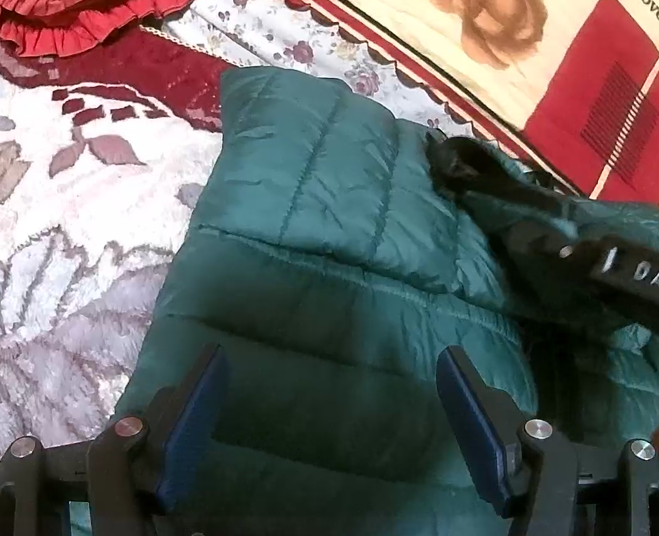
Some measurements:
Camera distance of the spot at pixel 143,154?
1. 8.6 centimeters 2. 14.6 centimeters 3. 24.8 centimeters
3. 24.8 centimeters
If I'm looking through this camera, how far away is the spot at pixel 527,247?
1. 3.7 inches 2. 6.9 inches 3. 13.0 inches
2. 6.9 inches
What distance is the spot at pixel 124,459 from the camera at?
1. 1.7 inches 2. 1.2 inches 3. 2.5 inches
3. 2.5 inches
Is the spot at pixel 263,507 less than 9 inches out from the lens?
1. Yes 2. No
1. Yes
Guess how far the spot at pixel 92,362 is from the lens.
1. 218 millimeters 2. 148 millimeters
2. 148 millimeters
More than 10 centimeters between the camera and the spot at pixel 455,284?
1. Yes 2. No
1. Yes
